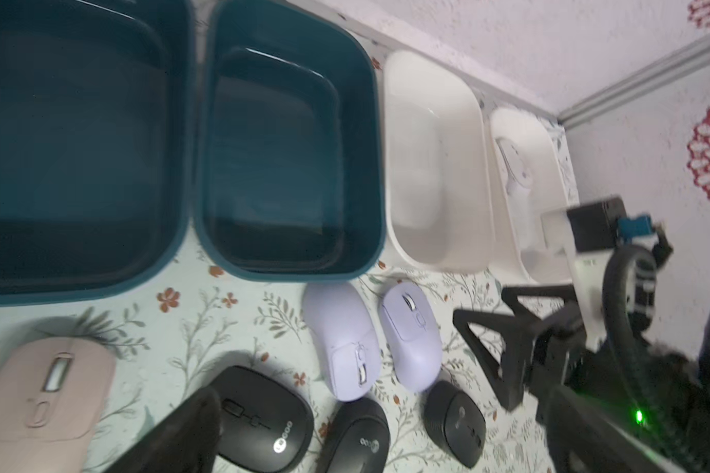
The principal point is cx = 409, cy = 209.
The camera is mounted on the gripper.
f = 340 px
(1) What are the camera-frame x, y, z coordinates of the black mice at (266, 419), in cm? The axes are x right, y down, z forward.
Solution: (-9.4, 15.1, 26.6)
